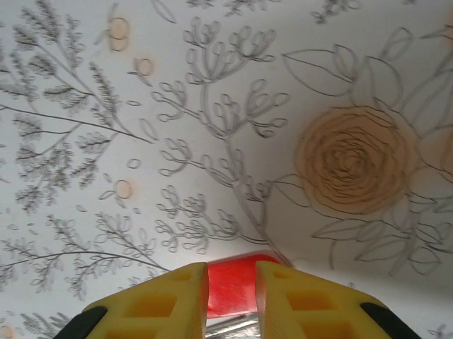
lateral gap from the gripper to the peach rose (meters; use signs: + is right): 0.04
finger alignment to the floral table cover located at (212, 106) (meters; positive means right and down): (-0.01, -0.05)
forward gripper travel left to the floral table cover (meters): 0.04
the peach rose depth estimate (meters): 0.10
